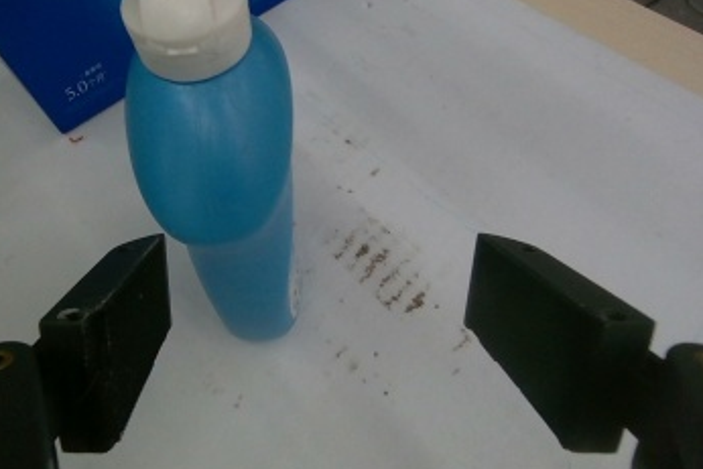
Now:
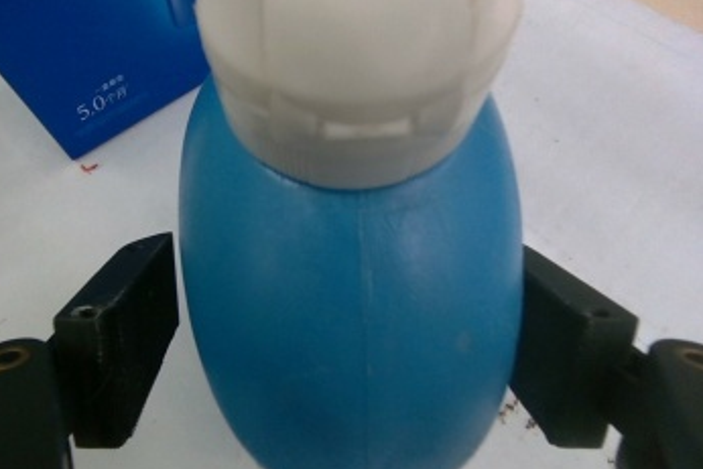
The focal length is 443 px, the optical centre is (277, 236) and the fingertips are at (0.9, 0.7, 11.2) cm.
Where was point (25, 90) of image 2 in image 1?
[25, 74]
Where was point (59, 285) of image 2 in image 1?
[57, 230]
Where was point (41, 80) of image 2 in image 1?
[37, 66]
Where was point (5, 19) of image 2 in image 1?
[11, 18]
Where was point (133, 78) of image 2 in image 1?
[108, 65]
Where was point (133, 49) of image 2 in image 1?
[107, 42]
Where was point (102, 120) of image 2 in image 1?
[85, 101]
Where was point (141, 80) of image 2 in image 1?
[114, 67]
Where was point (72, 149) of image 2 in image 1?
[61, 124]
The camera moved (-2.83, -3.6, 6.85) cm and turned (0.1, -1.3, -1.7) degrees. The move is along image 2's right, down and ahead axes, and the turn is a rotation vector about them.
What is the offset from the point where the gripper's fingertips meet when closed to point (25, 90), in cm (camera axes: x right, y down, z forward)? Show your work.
Same point in image 1: (25, 74)
Lens distortion: small, but the shift is too small to rely on once the turn is undone
Estimated depth ≈ 22.2 cm
Right of the camera ≈ -12.8 cm
Down from the camera ≈ -7.4 cm
Offset = (right, down, depth) − fingertips = (-12.8, -7.4, 22.2) − (0.9, 0.7, 11.2) = (-13.7, -8.1, 11.0) cm
Would closing now pinch that exact spot? no
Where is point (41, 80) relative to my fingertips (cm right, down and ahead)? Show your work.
Same point in image 1: (37, 66)
Lens distortion: small
Corrected for the turn = (37, 66) rotated by (-0.1, 1.3, 1.7) degrees = (55, 62)
Disparity in y = 62 − 80 = -18 px
Pixels from centre = 62 − 236 = -174 px
Depth = (focal length × move down − pixels from centre × move ahead) / disparity = (443 × (-3.6) − (-174) × 6.85) / (-18) = (-1594.8 − (-1191.9)) / (-18) = -402.9 / (-18) = 22.4 cm
Right of the camera = (x − centre x) × depth / focal length = (41 − 277) × 22.4 / 443 = -11.9 cm
Down from the camera = (y − centre y) × depth / focal length = (80 − 236) × 22.4 / 443 = -7.9 cm
Offset = (right, down, depth) − fingertips = (-11.9, -7.9, 22.4) − (0.9, 0.7, 11.2) = (-12.8, -8.6, 11.2) cm
Would closing now pinch that exact spot? no
